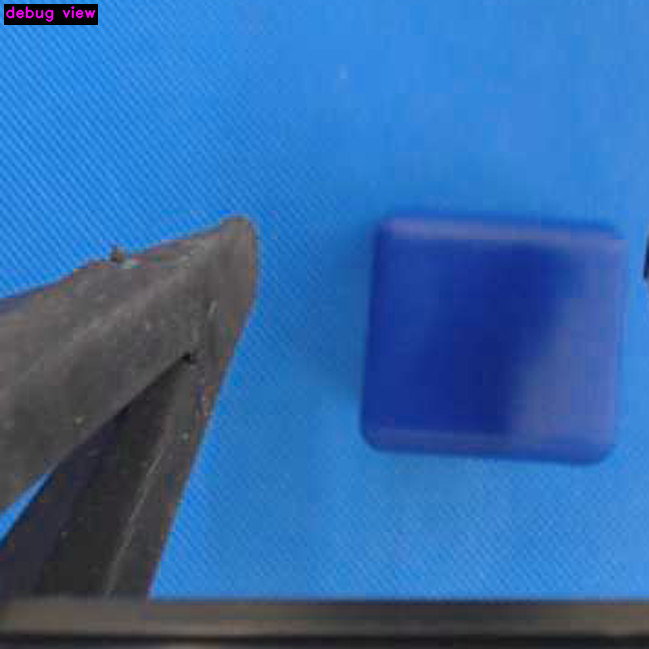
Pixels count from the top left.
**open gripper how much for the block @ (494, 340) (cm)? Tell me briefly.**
About 4.0 centimeters.

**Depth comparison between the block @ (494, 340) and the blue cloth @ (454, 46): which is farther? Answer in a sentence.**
The more distant is the blue cloth.

